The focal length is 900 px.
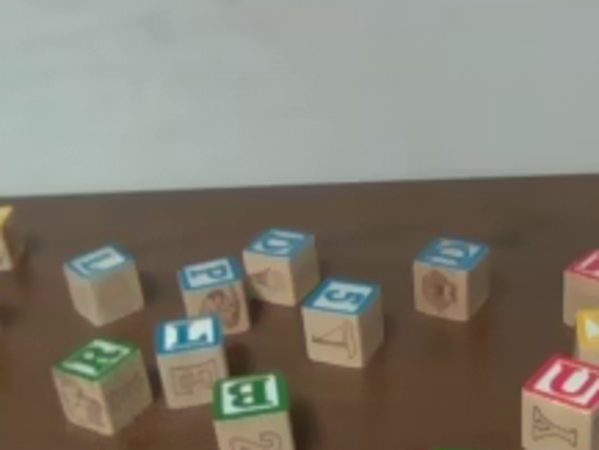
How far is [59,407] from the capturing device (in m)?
0.43

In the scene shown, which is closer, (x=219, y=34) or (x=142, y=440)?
(x=142, y=440)

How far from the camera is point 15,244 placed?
57.8 centimetres

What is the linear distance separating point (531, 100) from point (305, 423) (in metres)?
0.30

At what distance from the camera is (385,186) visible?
620mm

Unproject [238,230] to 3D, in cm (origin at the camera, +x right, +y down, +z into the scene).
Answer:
(-3.8, 0.5, 58.6)

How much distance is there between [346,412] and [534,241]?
18.7 cm

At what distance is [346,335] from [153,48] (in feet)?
0.94

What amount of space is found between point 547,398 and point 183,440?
160 mm

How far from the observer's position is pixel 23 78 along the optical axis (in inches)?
25.44

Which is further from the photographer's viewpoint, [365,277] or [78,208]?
[78,208]

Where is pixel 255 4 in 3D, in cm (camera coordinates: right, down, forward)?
(-2.7, -14.0, 59.6)

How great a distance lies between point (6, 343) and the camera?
488 millimetres

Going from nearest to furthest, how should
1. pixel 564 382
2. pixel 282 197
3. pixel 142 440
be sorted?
1. pixel 564 382
2. pixel 142 440
3. pixel 282 197

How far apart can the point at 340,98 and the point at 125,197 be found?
0.564 feet

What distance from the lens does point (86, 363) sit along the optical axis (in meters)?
0.40

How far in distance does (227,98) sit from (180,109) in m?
0.04

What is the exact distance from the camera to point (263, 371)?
0.44 meters

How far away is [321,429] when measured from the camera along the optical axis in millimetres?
389

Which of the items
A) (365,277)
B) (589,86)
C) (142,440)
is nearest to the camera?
(142,440)

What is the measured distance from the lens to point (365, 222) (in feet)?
1.88

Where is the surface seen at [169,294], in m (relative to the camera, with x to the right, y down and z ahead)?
(-0.074, 0.041, 0.519)

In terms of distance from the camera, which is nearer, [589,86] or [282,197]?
[589,86]
